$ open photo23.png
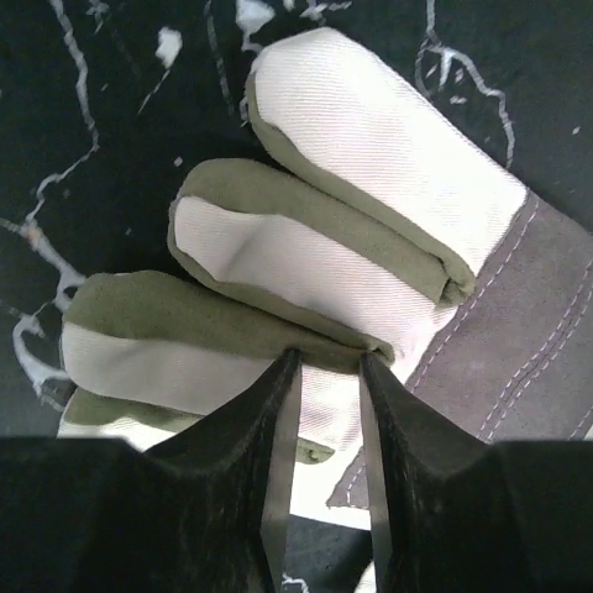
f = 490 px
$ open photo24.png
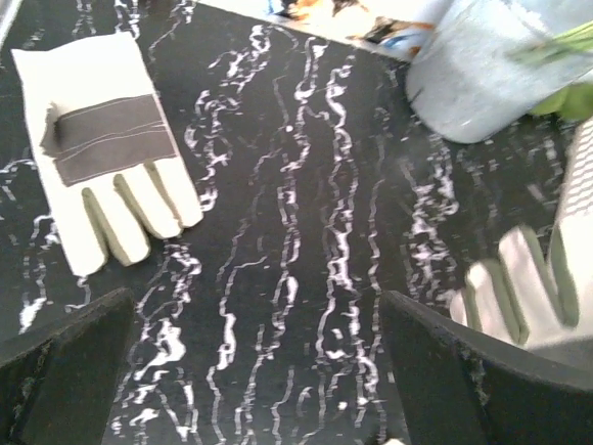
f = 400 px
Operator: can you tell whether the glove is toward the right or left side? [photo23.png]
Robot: right
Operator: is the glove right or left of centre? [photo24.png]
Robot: left
